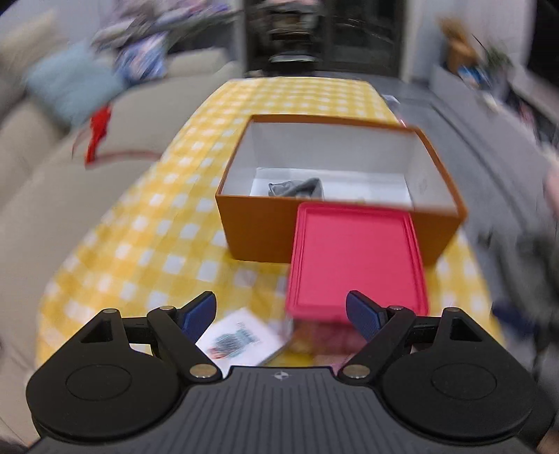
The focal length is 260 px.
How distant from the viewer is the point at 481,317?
263mm

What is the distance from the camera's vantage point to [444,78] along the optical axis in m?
1.706

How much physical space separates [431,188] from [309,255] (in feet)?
0.788

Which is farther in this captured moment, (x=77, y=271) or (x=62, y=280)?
(x=77, y=271)

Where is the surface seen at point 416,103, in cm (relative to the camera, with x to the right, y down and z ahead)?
(110.3, -104.9, 172.3)

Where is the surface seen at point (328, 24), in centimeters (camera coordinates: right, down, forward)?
(45.7, -196.7, 185.9)

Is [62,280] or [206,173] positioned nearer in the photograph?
[62,280]

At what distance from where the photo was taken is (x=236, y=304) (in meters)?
0.302

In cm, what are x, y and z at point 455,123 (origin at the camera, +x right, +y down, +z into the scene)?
(130.7, -81.5, 150.6)

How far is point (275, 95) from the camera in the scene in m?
0.742

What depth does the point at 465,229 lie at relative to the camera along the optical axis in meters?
0.862

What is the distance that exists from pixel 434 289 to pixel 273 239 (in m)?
0.224

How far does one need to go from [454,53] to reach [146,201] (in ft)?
8.117

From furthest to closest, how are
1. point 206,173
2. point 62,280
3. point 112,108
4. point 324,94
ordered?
point 112,108, point 324,94, point 206,173, point 62,280

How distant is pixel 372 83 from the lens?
6.573 feet

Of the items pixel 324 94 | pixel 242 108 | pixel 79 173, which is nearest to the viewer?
pixel 79 173

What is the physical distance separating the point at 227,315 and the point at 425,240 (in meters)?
0.251

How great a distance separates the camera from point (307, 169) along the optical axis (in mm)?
465

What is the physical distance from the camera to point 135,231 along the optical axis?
0.385 metres

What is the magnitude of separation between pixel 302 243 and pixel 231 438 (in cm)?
18.8

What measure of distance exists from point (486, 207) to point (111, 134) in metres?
1.523

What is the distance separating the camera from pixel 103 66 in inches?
32.76

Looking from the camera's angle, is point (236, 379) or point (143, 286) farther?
point (143, 286)
